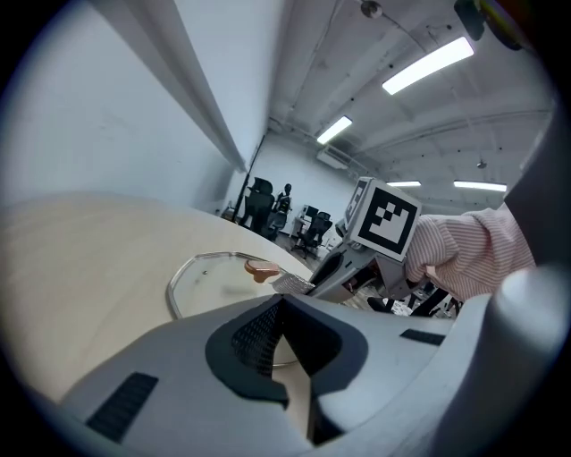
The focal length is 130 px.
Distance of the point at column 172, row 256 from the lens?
About 9.9 inches
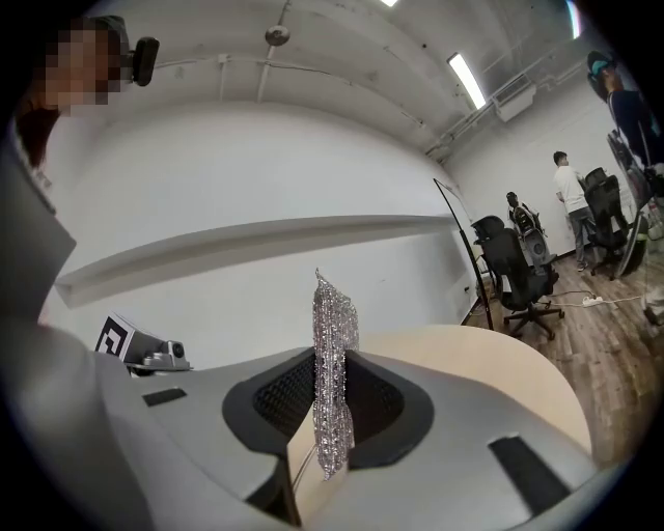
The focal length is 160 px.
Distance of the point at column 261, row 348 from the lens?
About 28.6 inches
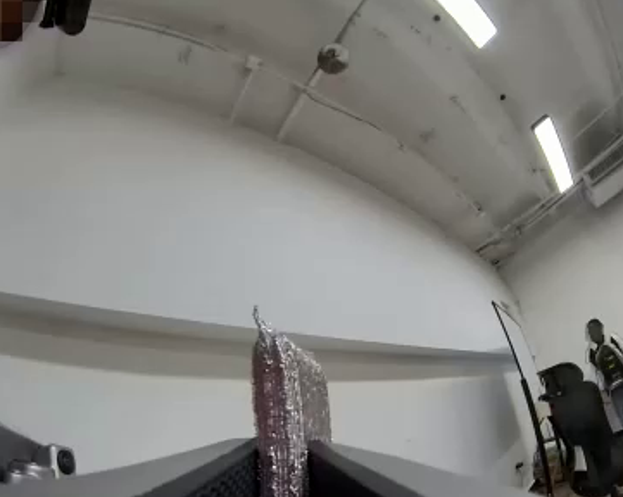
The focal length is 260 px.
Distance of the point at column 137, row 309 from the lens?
About 27.2 inches
